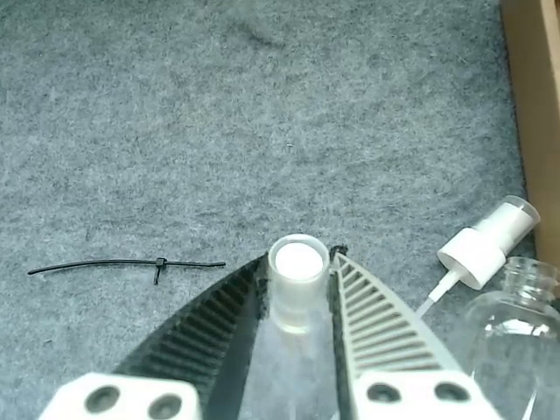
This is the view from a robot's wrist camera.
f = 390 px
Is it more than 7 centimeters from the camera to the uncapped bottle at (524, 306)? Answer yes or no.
Yes.

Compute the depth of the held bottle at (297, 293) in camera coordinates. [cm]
12.7 centimeters.

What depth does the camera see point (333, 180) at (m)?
0.202 meters.

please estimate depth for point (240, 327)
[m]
0.108 meters.

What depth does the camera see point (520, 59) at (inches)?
7.3 inches.

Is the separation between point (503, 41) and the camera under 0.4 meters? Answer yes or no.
Yes.

